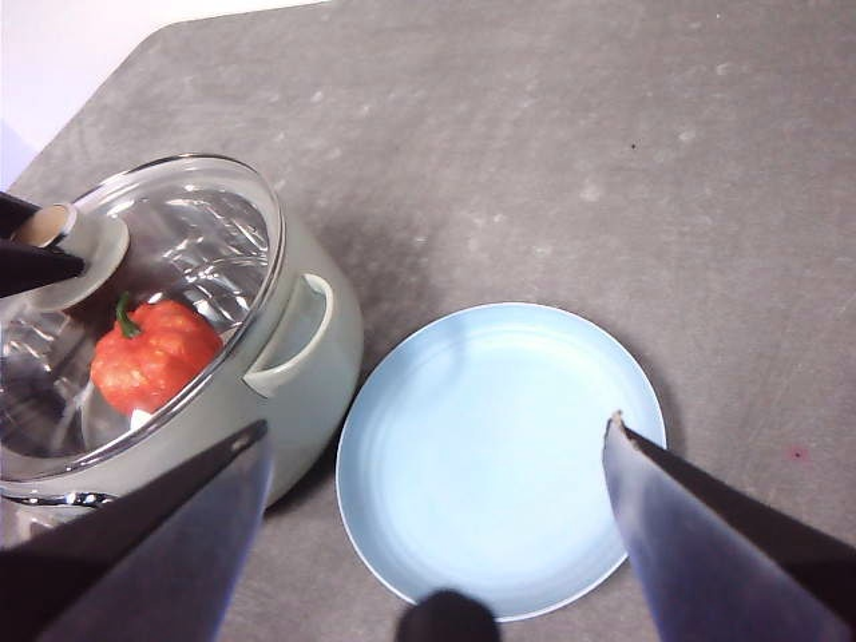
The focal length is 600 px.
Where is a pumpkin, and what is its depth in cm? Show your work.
Pixel: (154, 353)
Edges: (107, 400), (184, 306)
Size in the image = sqrt((184 - 107)^2 + (400 - 306)^2) = 122 px
Real size: about 7.4 cm
Distance from the camera = focal length * real size / size in the image = 600 * 7.4 / 122 = 36.4 cm
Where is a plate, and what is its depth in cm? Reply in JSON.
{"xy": [495, 403], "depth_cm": 39.8}
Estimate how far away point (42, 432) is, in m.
0.38
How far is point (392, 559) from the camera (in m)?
0.35
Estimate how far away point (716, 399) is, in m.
0.36
